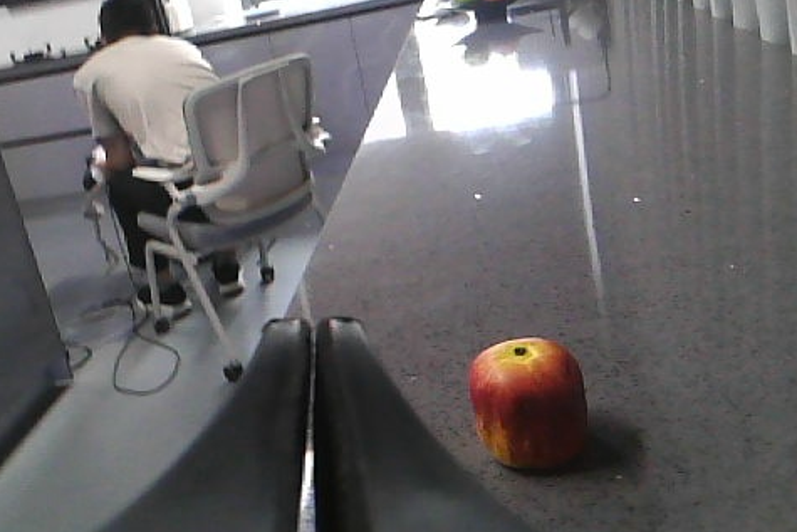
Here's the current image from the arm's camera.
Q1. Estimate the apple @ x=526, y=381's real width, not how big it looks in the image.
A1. 0.06 m

